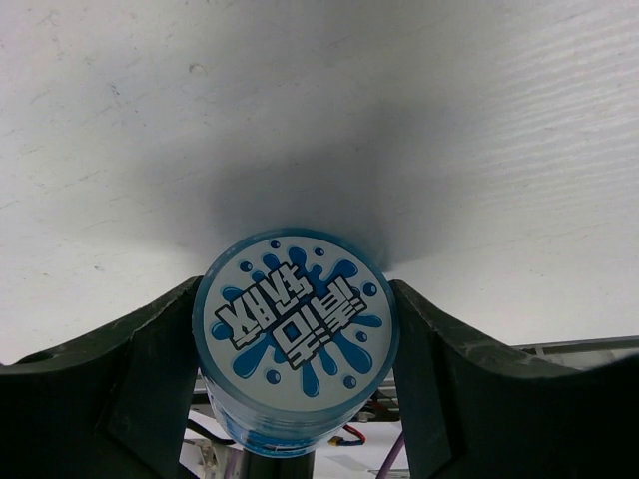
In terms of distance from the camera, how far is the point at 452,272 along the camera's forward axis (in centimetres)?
15.3

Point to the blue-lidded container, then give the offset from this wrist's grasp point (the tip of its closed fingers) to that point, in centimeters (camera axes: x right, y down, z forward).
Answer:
[296, 324], offset (0.1, 0.8, -3.2)

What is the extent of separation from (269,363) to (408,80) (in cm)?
8.2

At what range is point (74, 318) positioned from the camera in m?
0.24

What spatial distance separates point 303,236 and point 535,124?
2.98 inches

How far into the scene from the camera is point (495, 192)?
0.12 meters

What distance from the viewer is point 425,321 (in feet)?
0.32

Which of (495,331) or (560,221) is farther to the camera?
(495,331)

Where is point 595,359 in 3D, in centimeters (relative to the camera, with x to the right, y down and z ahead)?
(14.5, 6.0, 19.9)

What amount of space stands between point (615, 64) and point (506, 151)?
0.03m

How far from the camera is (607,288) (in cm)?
15.1

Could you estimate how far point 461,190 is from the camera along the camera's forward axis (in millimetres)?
117

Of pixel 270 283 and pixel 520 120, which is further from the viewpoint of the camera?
pixel 270 283

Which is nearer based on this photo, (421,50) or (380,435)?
(421,50)

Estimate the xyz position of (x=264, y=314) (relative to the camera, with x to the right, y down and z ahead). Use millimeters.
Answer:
(-14, 21, 118)

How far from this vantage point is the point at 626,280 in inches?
5.71

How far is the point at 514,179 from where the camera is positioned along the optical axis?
11.1 centimetres

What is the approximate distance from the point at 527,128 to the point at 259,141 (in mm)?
70
